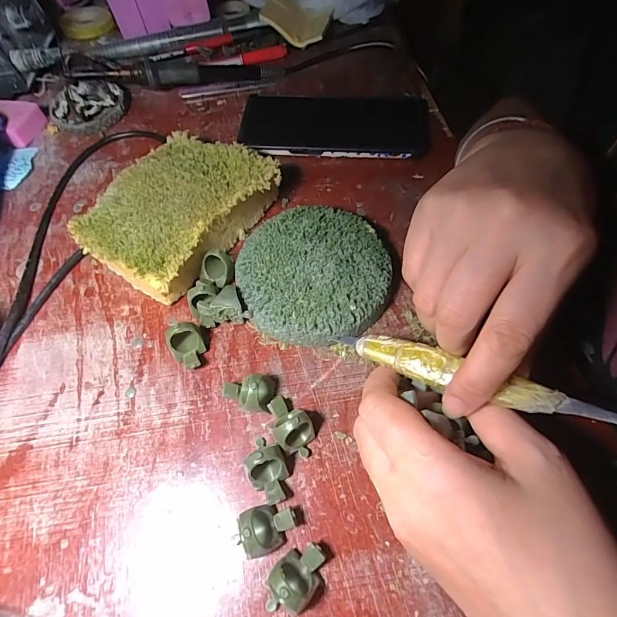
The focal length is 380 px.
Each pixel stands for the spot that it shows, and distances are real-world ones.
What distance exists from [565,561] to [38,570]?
239 mm

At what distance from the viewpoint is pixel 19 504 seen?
21.0 centimetres

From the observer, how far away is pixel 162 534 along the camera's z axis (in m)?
0.201

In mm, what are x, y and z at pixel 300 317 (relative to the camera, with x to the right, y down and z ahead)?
(-5, 6, 236)

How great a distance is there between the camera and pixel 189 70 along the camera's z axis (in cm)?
36.9

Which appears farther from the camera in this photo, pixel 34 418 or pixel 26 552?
pixel 34 418

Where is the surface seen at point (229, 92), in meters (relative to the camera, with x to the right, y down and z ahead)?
(-0.081, -0.221, 0.390)

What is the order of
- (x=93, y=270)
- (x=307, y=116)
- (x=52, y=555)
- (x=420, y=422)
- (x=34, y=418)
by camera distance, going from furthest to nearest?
(x=307, y=116) → (x=93, y=270) → (x=34, y=418) → (x=52, y=555) → (x=420, y=422)

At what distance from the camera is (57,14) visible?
452mm

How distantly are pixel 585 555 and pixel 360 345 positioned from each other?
0.415 ft

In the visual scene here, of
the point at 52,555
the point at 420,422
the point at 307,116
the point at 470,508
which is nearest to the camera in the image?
the point at 470,508

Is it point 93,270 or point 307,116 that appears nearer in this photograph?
point 93,270

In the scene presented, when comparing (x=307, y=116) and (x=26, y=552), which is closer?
(x=26, y=552)

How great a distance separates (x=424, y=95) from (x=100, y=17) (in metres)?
0.411

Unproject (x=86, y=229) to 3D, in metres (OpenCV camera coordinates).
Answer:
(-0.152, -0.054, 0.262)

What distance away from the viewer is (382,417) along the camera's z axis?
0.171m

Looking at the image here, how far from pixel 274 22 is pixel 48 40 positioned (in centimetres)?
26.0

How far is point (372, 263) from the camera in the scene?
254 mm

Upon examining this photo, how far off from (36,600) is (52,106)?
0.408m

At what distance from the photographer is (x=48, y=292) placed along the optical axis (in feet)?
0.901

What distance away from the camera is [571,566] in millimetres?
128

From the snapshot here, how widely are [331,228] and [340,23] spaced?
12.82 inches

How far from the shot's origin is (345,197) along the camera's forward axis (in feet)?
1.029
